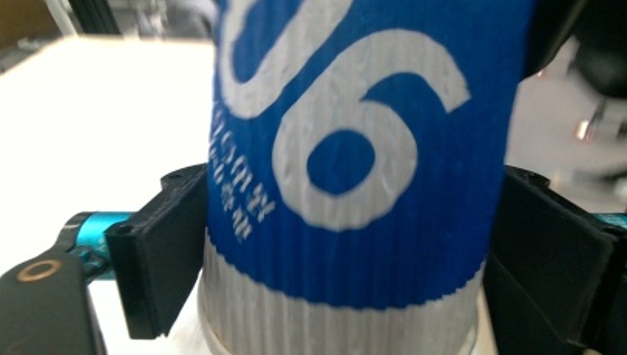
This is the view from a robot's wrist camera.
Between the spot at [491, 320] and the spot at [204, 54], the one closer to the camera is the spot at [491, 320].
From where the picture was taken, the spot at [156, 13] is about 208.2 cm away.
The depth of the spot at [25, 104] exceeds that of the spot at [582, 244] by 32.1 cm.
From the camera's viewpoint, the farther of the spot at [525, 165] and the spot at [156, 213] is the spot at [525, 165].
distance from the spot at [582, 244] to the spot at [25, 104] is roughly 50.9 cm
